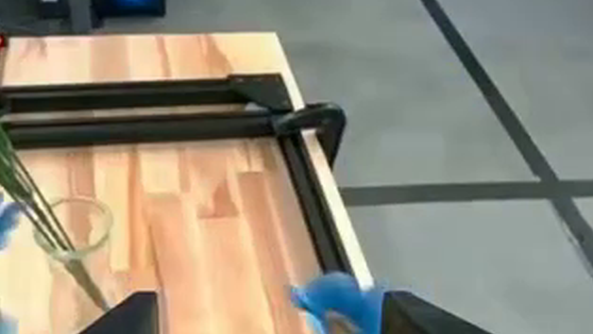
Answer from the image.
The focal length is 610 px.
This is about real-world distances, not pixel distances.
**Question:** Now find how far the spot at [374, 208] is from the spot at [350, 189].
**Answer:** The distance is about 0.3 ft.

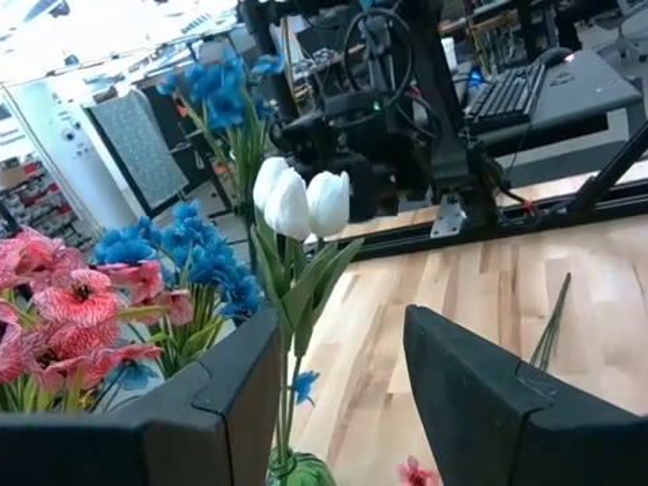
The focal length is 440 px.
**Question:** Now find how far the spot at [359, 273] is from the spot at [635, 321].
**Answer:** The distance is about 1.4 ft.

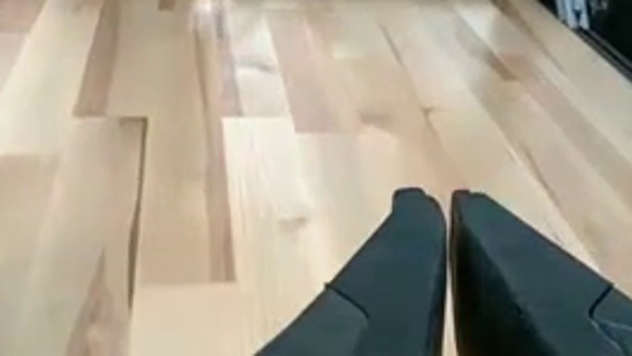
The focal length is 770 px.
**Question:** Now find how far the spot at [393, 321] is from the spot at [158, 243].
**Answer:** The distance is about 1.0 ft.

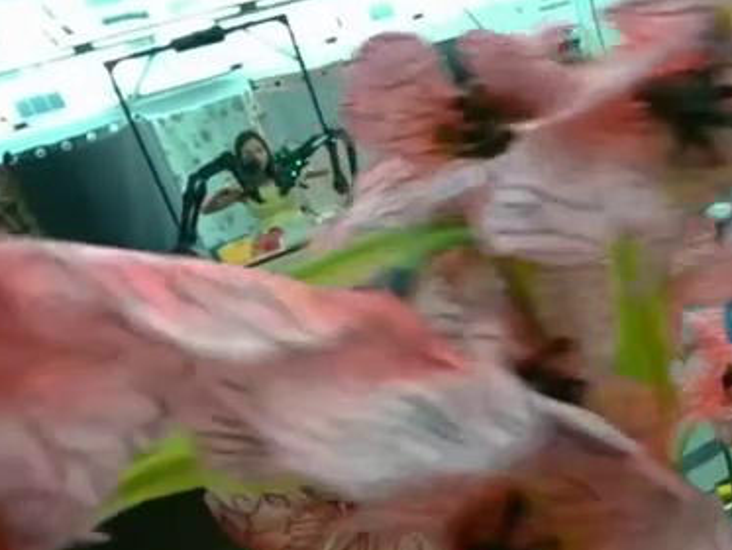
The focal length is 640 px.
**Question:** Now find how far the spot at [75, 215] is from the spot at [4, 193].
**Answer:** The distance is about 1.3 ft.

